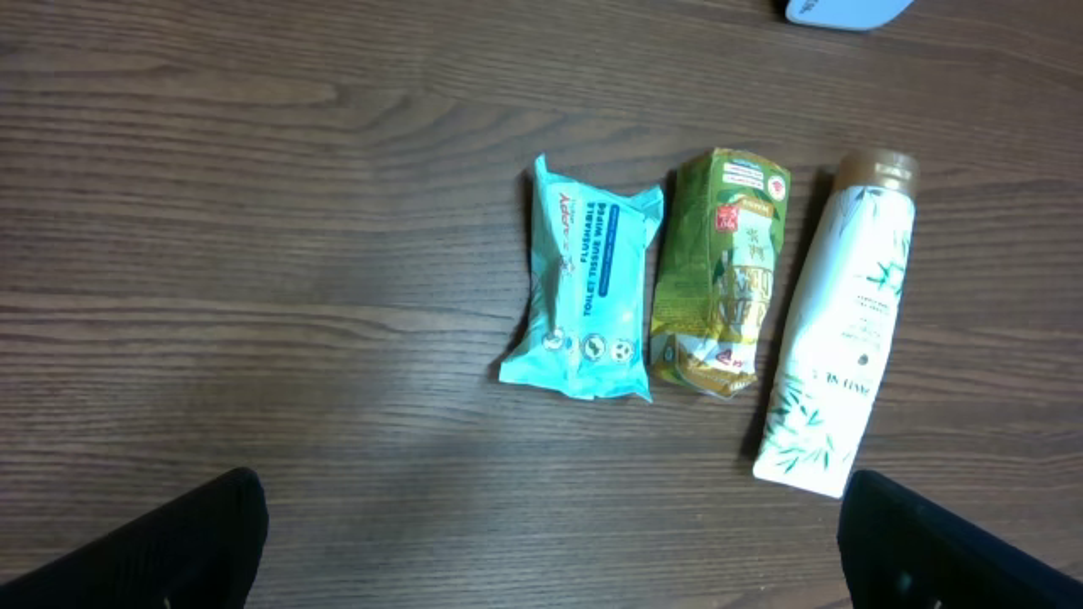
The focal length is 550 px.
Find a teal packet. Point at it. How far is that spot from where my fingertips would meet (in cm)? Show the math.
Where the fingertips would meet: at (537, 500), depth ≈ 9.5 cm
Teal packet: at (577, 356), depth ≈ 28.3 cm
Ahead = object depth - fingertip depth = 28.3 - 9.5 = 18.8 cm
Right of the fingertips ≈ 1.9 cm
Down from the fingertips ≈ -0.8 cm
Distance = sqrt(ahead^2 + right^2 + down^2) = sqrt(18.8^2 + 1.9^2 + (-0.8)^2) = 18.9 cm
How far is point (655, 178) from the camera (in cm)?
34.2
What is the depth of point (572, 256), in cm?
28.7
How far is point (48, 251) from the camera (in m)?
0.259
